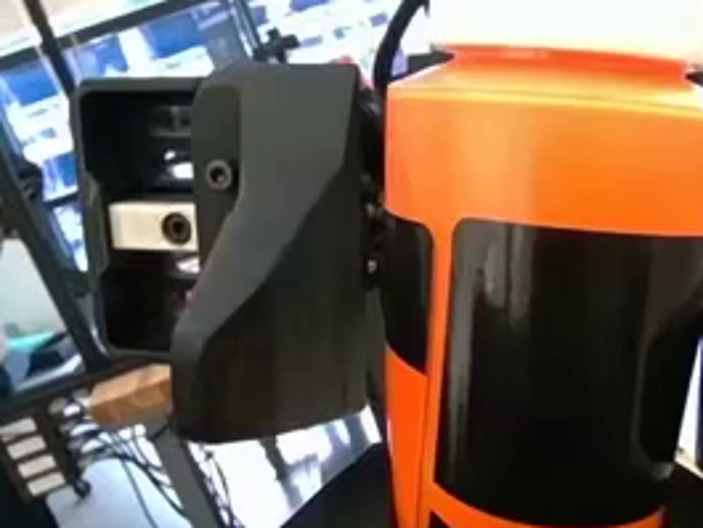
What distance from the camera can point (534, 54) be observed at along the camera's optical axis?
72mm

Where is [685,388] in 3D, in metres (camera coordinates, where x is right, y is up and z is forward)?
(0.030, -0.011, 0.075)

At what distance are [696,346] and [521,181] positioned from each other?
0.076 ft

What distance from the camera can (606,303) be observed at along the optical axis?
0.07m

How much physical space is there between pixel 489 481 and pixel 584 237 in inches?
0.88

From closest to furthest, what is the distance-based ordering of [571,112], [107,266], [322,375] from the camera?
[571,112] → [322,375] → [107,266]

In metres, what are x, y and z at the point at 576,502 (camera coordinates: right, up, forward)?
(0.019, -0.020, 0.071)

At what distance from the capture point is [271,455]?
117.45 inches

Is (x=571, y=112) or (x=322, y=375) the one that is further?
(x=322, y=375)

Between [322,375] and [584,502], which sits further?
[322,375]

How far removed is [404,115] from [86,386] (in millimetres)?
1801

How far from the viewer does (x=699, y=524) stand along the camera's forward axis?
0.08 metres

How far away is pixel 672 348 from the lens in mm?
71

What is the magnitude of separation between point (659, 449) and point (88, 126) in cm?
13.5

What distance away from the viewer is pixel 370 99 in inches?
5.43

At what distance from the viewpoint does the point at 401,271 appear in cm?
7.8

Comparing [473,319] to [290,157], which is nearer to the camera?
[473,319]

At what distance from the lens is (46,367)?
6.199 ft

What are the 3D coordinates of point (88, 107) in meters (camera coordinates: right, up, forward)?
(-0.050, 0.030, 0.175)

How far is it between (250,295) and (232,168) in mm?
48

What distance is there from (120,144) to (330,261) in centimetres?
7.3

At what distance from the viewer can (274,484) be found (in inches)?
110.20

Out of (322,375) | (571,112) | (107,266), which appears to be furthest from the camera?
(107,266)
